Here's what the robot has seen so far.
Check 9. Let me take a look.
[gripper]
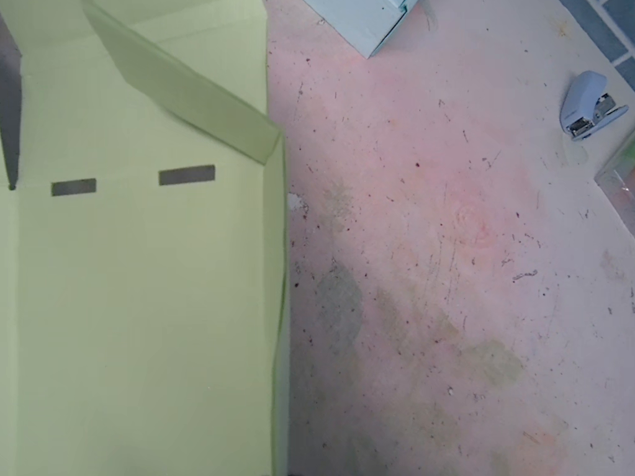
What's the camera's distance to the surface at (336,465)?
218 mm
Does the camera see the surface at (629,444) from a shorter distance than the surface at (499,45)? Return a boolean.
true
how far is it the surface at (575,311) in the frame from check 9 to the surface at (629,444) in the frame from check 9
96 mm
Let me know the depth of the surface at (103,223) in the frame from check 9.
130 mm
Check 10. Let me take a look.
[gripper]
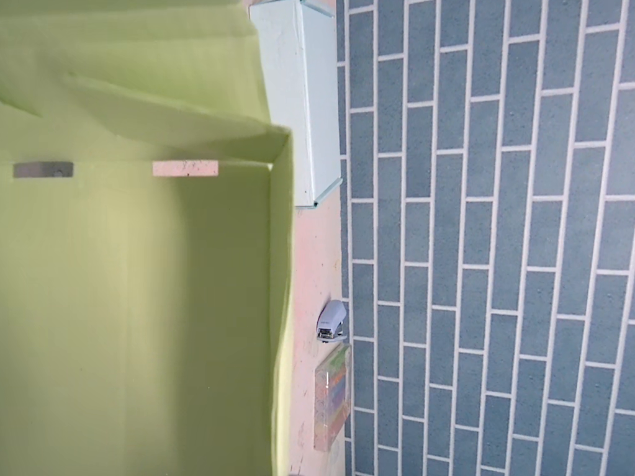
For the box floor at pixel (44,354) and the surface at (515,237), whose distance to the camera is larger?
the surface at (515,237)
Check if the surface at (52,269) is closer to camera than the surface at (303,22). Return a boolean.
true
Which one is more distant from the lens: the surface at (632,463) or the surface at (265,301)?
the surface at (632,463)
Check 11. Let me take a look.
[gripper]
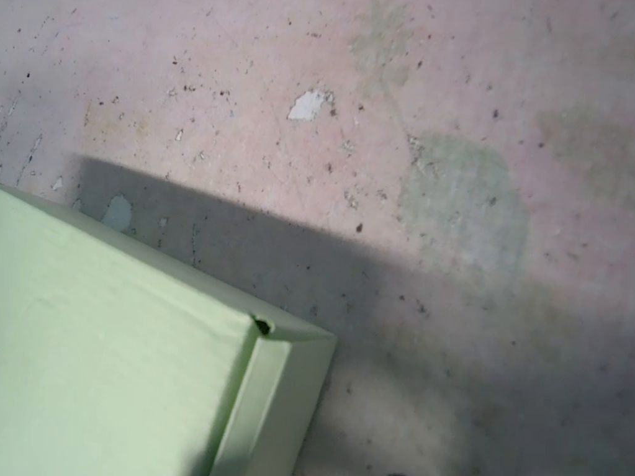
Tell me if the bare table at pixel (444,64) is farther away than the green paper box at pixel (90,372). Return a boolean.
true
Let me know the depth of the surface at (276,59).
164 mm
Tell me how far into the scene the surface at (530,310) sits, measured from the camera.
112 mm
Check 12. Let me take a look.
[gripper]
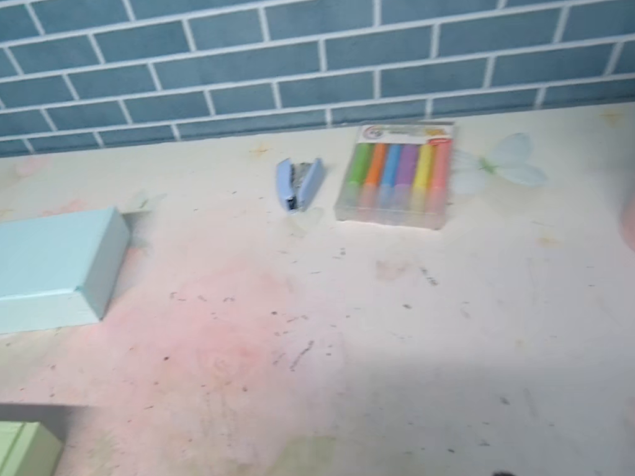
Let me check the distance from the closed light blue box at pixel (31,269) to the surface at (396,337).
326 mm
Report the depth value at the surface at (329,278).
372 mm
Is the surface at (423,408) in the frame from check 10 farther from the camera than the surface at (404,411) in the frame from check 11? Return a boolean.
true
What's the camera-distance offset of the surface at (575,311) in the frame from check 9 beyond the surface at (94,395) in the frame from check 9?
224 mm
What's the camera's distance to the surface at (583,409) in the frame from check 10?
645 mm
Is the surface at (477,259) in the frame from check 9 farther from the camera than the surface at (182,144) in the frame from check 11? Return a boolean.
true
